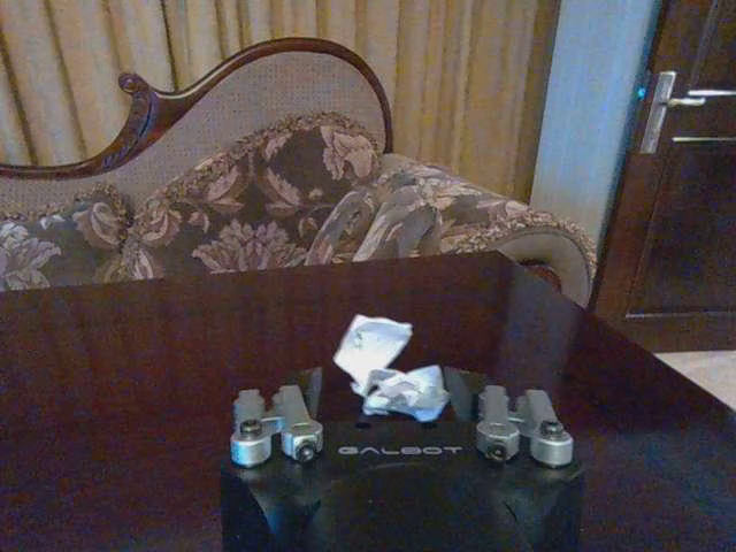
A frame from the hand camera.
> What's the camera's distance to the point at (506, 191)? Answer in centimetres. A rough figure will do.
Its depth is about 239 cm.
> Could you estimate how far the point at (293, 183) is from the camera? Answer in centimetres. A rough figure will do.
Depth: 126 cm.
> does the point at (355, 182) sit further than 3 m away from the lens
Nope
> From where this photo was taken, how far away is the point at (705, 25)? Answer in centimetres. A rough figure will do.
It's roughly 129 cm from the lens.
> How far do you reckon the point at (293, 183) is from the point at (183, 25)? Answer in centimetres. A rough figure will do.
Looks like 98 cm.
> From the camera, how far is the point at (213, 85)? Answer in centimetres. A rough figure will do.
Depth: 139 cm.
